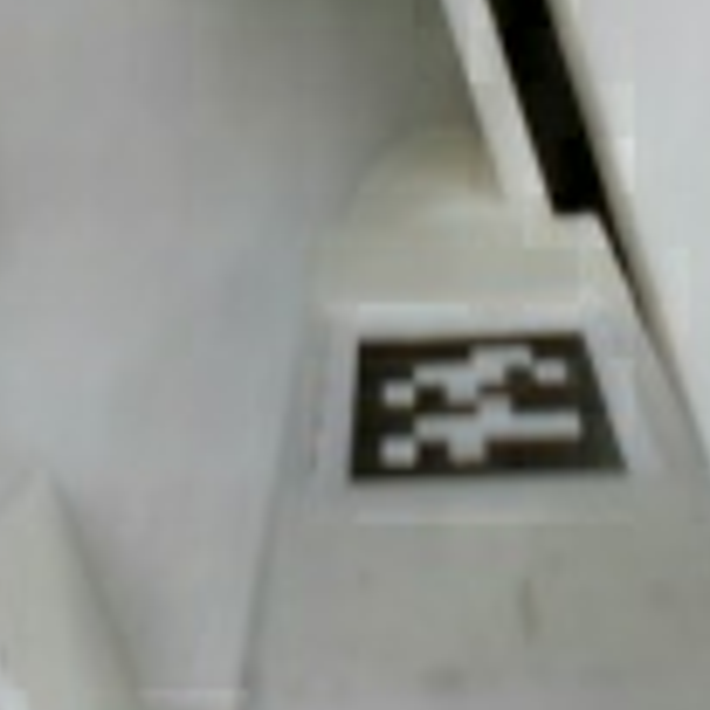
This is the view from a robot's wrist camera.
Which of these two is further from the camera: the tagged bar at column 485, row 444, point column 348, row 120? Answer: point column 348, row 120
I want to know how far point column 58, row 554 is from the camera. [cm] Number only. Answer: 14.8
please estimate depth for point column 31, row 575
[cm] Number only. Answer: 14.0
